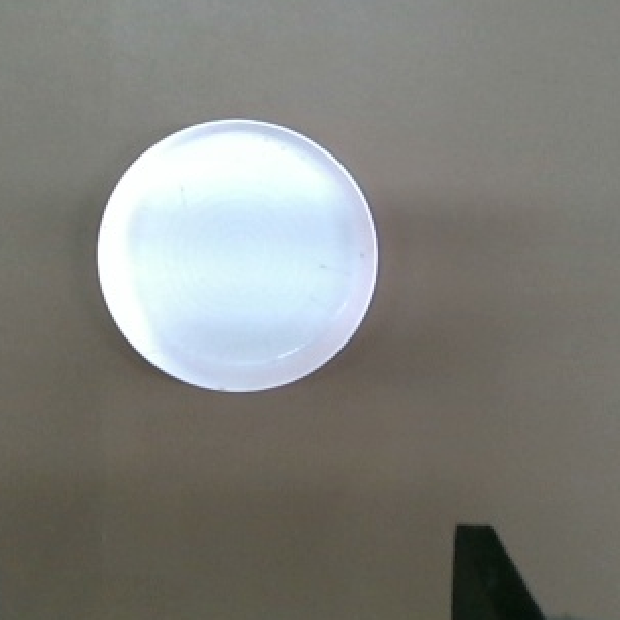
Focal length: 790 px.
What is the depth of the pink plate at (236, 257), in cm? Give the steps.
Physical size ≈ 18.7 cm
Edges: (96, 257), (377, 257)
Size in pixels = 377 − 96 = 281 px
Depth = focal length × physical size ÷ size in pixels = 790 × 18.7 ÷ 281 = 52.6 cm
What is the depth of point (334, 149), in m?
0.526
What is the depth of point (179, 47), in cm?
50.8
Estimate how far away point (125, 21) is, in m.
0.504
